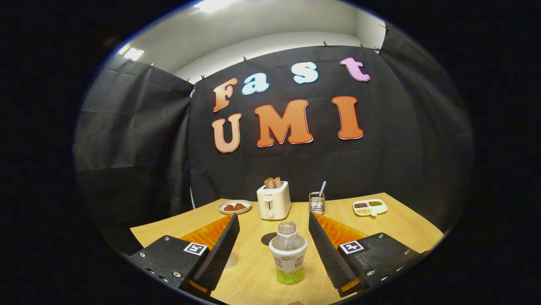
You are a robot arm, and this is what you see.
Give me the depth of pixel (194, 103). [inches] about 46.1 in
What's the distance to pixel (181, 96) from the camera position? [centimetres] about 111.1 cm
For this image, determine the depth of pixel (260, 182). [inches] about 34.0 in
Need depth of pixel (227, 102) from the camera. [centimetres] about 99.2 cm
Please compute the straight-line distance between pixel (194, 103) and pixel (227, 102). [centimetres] about 51.6 cm
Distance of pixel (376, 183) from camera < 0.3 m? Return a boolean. false
